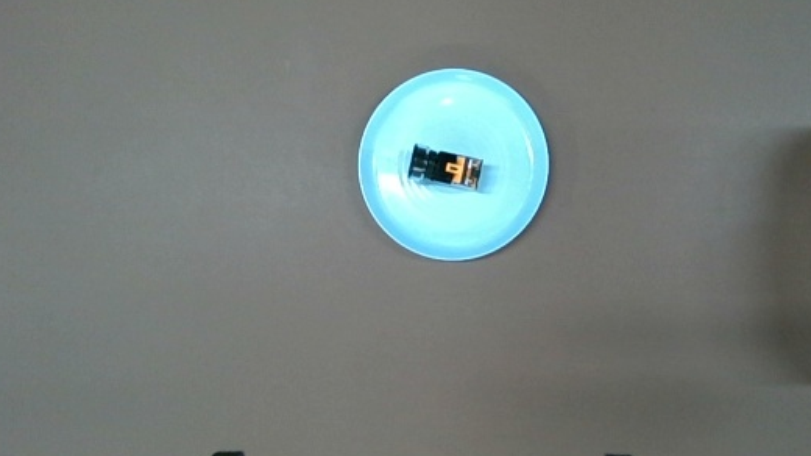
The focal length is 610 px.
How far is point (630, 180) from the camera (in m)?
0.602
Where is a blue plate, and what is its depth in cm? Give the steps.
Pixel: (459, 111)
Edge pixels: (453, 69), (453, 260)
Size in pixels = 260 - 69 = 191 px
Real size ~ 18.5 cm
Depth = focal length * real size / size in pixels = 610 * 18.5 / 191 = 59.1 cm
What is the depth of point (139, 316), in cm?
62.1
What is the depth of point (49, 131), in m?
0.617
